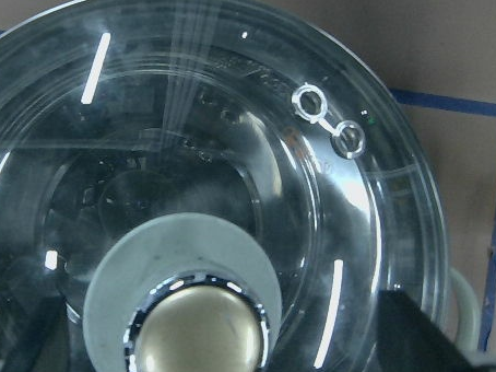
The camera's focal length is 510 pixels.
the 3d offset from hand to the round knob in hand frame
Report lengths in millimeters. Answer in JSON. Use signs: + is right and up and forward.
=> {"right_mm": -6, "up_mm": -4, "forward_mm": -13}
